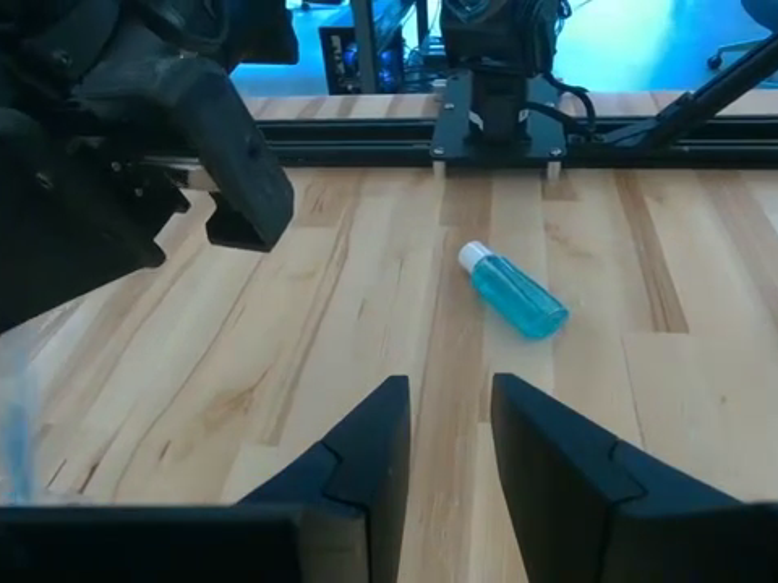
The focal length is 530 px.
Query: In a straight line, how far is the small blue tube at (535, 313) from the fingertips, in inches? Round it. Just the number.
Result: 9
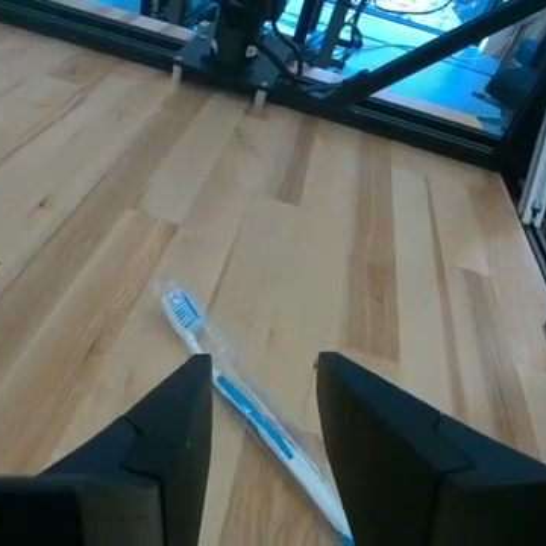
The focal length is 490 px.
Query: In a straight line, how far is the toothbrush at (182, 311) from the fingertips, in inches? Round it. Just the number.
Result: 8
